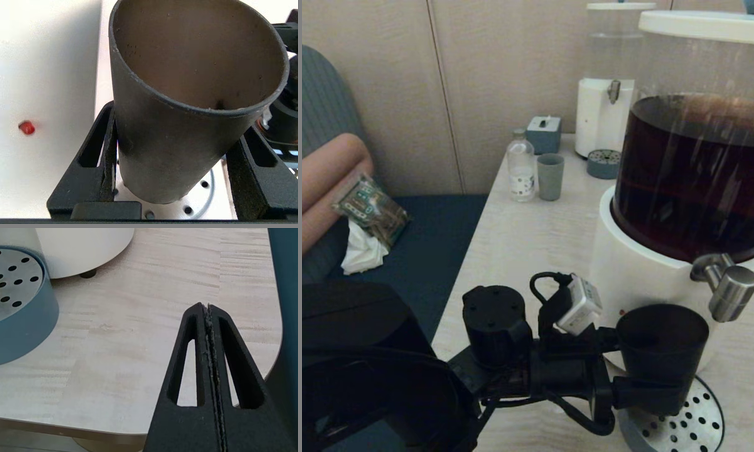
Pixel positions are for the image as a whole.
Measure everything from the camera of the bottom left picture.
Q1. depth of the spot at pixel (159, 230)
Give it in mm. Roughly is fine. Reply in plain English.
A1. About 423 mm.

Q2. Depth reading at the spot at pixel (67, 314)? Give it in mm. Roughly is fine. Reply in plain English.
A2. Its depth is about 326 mm.

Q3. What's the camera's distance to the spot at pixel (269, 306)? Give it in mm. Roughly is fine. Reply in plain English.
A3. The spot at pixel (269, 306) sits about 314 mm away.

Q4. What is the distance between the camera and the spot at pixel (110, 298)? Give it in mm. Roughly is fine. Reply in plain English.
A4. Depth: 338 mm.

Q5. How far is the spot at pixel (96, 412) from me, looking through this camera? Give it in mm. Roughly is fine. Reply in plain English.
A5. The spot at pixel (96, 412) sits about 253 mm away.

